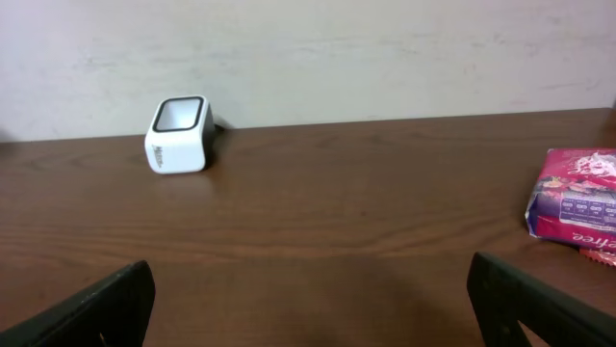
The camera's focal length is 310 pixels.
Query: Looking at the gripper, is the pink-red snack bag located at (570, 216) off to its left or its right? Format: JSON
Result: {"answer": "right"}
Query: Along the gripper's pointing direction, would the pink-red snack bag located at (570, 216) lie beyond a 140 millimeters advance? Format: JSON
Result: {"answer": true}
